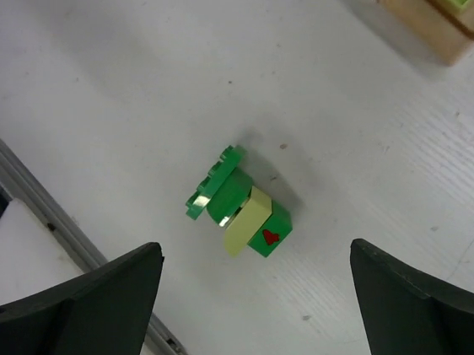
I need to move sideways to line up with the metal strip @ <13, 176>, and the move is 27.2 centimeters left.
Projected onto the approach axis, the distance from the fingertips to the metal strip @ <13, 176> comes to 17.6 centimeters.
